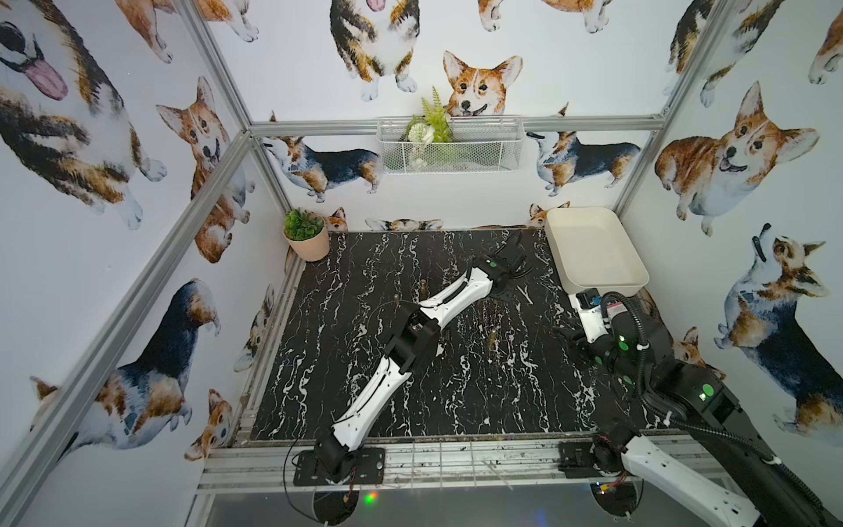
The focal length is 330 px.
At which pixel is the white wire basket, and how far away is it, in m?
(437, 144), 0.857 m
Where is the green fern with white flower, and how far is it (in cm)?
(435, 126), 83.3 cm
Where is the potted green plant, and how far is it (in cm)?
(306, 232), 105.6 cm
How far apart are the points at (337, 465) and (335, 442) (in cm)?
3.9
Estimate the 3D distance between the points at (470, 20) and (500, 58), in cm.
11.4
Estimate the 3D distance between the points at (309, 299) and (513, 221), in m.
0.78
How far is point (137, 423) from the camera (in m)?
0.58
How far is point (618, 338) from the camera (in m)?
0.50
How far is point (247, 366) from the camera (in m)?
0.94
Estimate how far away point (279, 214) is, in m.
1.13
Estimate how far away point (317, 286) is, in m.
1.09
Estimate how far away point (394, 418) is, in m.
0.82
